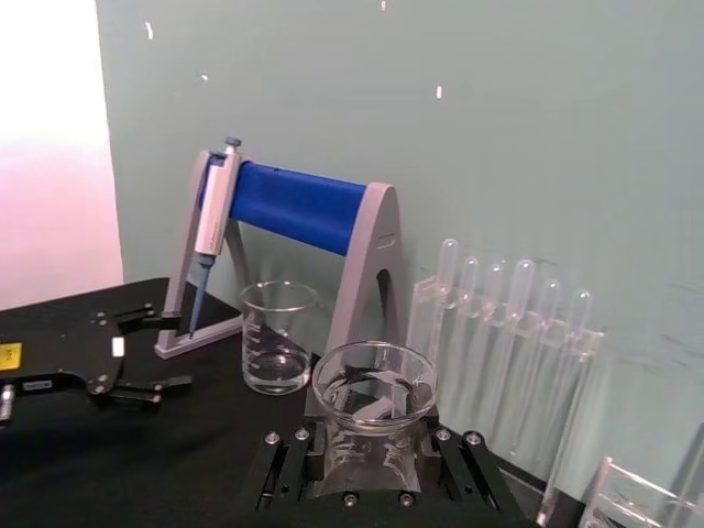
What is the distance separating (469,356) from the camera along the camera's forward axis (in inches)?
17.92

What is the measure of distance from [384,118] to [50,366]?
39.0cm

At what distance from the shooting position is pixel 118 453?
418 mm

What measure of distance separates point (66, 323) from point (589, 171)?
70.3 centimetres

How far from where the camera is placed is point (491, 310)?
37.5 centimetres

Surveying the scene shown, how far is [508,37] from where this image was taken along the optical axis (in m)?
0.372

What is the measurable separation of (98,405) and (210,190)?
0.256m

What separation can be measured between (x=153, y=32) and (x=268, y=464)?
0.862 m

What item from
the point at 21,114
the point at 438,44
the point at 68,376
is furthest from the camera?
the point at 21,114

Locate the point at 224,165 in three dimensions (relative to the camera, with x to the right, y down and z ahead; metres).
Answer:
(-0.142, -0.113, 0.494)

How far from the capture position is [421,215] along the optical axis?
1.542 ft

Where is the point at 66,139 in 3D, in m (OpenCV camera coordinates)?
(-0.607, -0.269, 0.921)

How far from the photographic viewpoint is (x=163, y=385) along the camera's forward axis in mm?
356

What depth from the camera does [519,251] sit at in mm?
404

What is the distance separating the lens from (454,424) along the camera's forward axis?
1.610 ft

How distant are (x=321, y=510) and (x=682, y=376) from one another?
14.17 inches

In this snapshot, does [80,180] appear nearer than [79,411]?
No

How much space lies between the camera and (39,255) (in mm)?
947

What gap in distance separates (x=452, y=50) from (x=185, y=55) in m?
0.503

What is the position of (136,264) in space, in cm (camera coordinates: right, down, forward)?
(-50.5, 0.1, 102.6)

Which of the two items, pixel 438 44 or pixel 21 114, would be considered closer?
pixel 438 44

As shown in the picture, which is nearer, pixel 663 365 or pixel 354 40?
pixel 663 365

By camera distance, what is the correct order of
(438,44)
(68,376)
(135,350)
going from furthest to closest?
(135,350), (438,44), (68,376)
